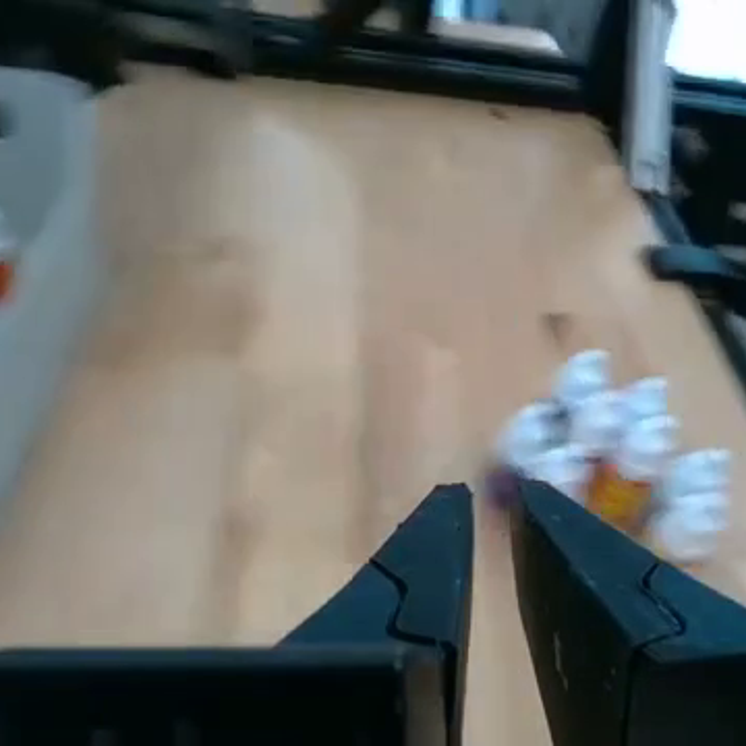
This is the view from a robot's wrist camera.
Fingertips: closer than 9 centimetres to the white cap at (599,411)? -> No
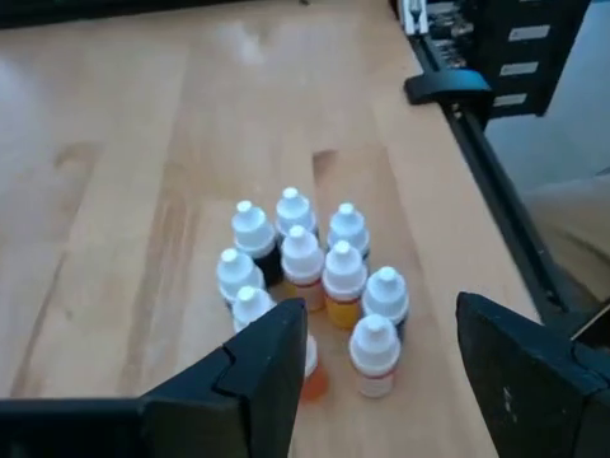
Fingertips: closer than 3 centimetres to the small orange bottle at (317,381)? -> No
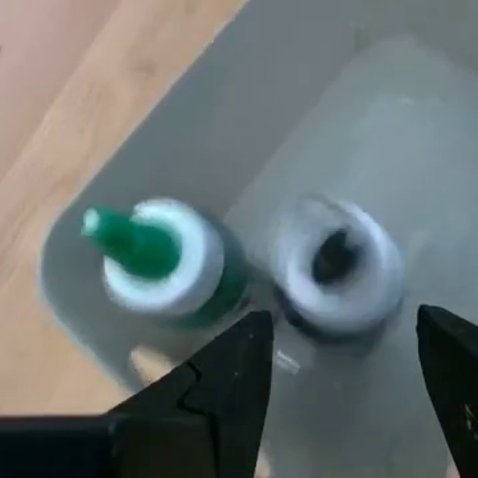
Fingertips: closer than 7.2 centimetres to the bottle at (173,256)? -> Yes
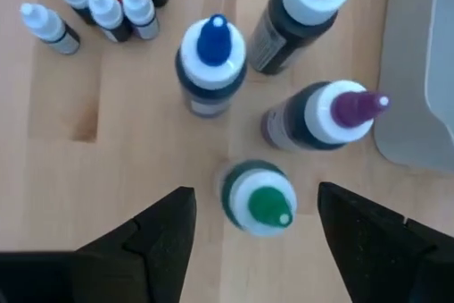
Fingertips: closer than 20 centimetres to the white cap at (42,20)? -> Yes
